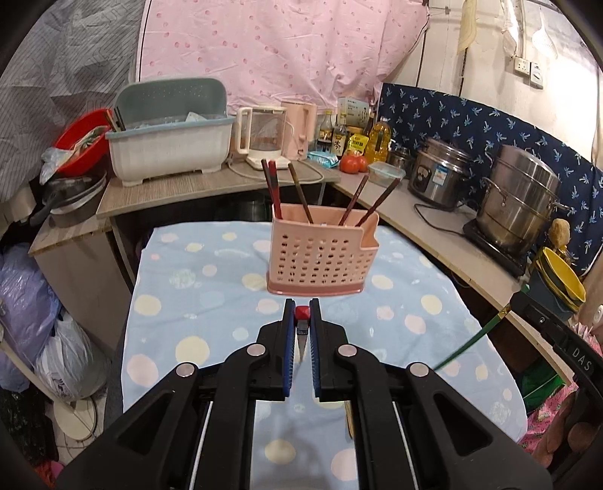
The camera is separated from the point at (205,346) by 11.6 inches.
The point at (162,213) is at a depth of 23.1 inches.
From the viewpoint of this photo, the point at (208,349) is 11.5 inches away.
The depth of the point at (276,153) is 31.5 inches.
